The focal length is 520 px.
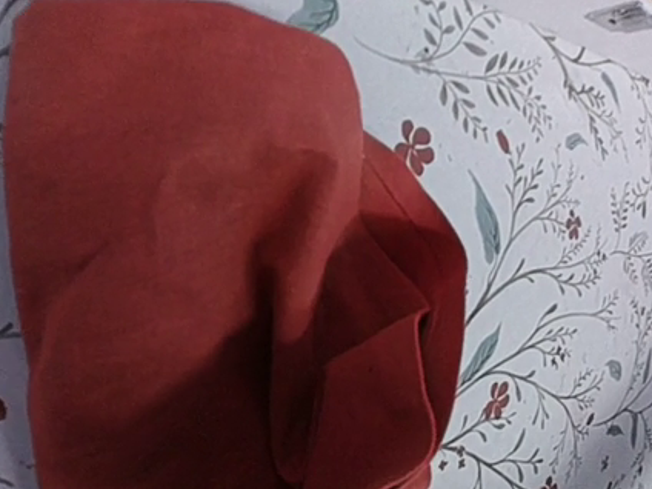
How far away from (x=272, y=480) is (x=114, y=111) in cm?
8.3

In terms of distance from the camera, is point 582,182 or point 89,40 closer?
point 89,40

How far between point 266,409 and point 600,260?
194 millimetres

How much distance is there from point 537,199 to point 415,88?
0.075 meters

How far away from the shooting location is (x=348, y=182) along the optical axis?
118 millimetres

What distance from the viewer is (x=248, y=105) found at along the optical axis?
102 millimetres

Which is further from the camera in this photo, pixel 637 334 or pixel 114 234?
pixel 637 334

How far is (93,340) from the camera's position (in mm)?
89

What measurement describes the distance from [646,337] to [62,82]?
0.325 m

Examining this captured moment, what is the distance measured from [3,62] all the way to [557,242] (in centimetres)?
20.1

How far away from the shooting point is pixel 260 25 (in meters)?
0.105

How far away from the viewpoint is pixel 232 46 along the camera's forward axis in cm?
10.1

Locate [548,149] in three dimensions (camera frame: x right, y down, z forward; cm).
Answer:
(9.1, -4.0, 20.1)

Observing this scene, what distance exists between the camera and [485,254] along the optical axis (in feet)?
0.564

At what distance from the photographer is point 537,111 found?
0.196 metres

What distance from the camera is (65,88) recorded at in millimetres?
85

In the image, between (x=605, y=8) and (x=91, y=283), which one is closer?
(x=91, y=283)

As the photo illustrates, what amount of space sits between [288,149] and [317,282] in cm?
2.9

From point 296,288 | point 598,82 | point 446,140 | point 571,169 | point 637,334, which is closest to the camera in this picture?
point 296,288

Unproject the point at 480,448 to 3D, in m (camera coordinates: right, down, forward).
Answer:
(0.055, 0.073, 0.172)

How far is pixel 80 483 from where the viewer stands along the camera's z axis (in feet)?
0.286

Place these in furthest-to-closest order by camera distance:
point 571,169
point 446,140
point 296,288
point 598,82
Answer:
point 598,82 → point 571,169 → point 446,140 → point 296,288

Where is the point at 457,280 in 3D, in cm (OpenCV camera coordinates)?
(3.3, 0.9, 13.0)
